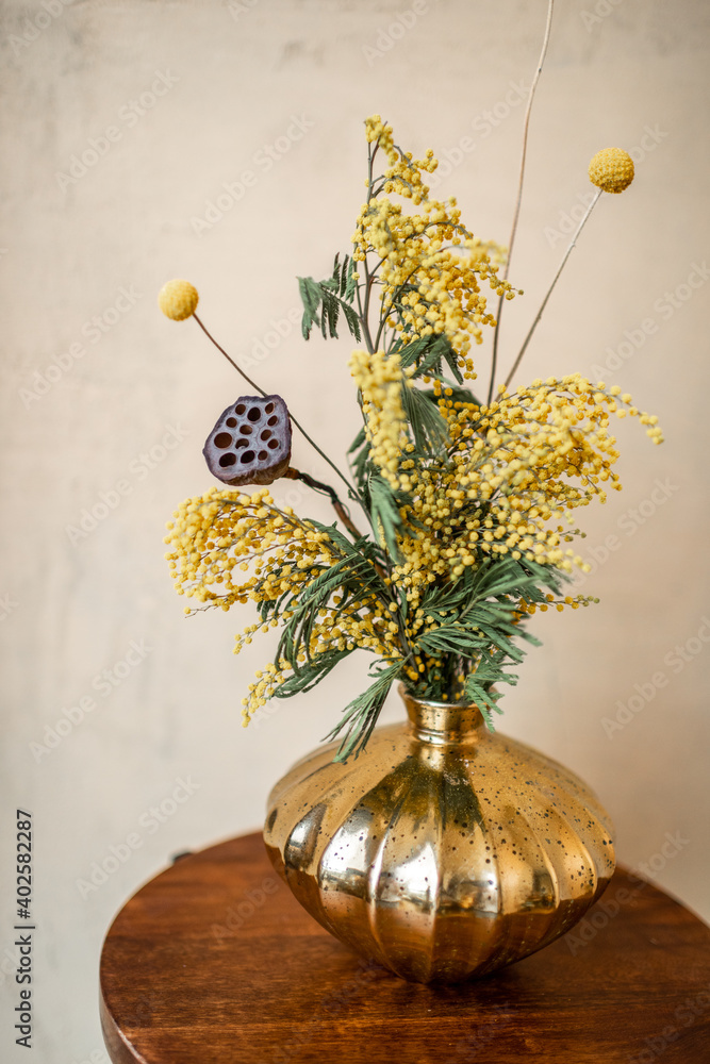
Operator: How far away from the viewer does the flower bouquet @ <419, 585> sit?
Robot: about 24.2in
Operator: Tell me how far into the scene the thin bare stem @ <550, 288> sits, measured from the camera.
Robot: about 23.0in
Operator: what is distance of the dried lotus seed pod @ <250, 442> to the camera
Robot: about 23.5in
